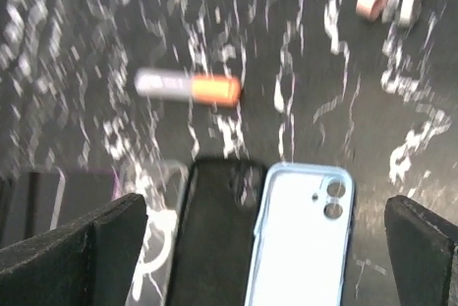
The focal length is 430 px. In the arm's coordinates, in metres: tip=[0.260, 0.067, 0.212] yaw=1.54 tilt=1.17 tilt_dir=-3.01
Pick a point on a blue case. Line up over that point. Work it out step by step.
Blue case: at (298, 265)
Spot straight below the gripper: (367, 240)
Gap right in the image ≈ -0.055 m
Gap up in the image ≈ -0.019 m
Image right, in the arm's axes = (cos(yaw), sin(yaw)) = (cos(1.54), sin(1.54)) = (0.031, 1.000)
Image up, in the arm's axes = (-sin(yaw), cos(yaw)) = (-1.000, 0.031)
Move = gap right · image right + gap up · image up = -0.055 · (0.031, 1.000) + (-0.019) · (-1.000, 0.031) = (0.017, -0.056) m
Target = tip + move = (0.260, 0.067) + (0.017, -0.056) = (0.277, 0.011) m
Distance to move = √(0.017² + (-0.056)²) = 0.059 m
Lined up before moving (within 0.02 m)? 0.059 ≥ 0.02, so no
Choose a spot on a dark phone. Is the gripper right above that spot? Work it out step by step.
Dark phone: at (216, 223)
Spot straight below the gripper: (367, 240)
Gap right in the image ≈ -0.132 m
Gap up in the image ≈ 0.018 m
Image right, in the arm's axes = (cos(yaw), sin(yaw)) = (cos(1.54), sin(1.54)) = (0.031, 1.000)
Image up, in the arm's axes = (-sin(yaw), cos(yaw)) = (-1.000, 0.031)
Move = gap right · image right + gap up · image up = -0.132 · (0.031, 1.000) + 0.018 · (-1.000, 0.031) = (-0.022, -0.131) m
Target = tip + move = (0.260, 0.067) + (-0.022, -0.131) = (0.238, -0.064) m
Distance to move = √((-0.022)² + (-0.131)²) = 0.133 m
Lined up (within 0.02 m)? 0.133 ≥ 0.02, so no
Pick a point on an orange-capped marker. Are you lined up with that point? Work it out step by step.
Orange-capped marker: at (158, 83)
Spot straight below the gripper: (367, 240)
Gap right in the image ≈ -0.198 m
Gap up in the image ≈ 0.161 m
Image right, in the arm's axes = (cos(yaw), sin(yaw)) = (cos(1.54), sin(1.54)) = (0.031, 1.000)
Image up, in the arm's axes = (-sin(yaw), cos(yaw)) = (-1.000, 0.031)
Move = gap right · image right + gap up · image up = -0.198 · (0.031, 1.000) + 0.161 · (-1.000, 0.031) = (-0.167, -0.193) m
Target = tip + move = (0.260, 0.067) + (-0.167, -0.193) = (0.093, -0.126) m
Distance to move = √((-0.167)² + (-0.193)²) = 0.255 m
Lined up (within 0.02 m)? 0.255 ≥ 0.02, so no
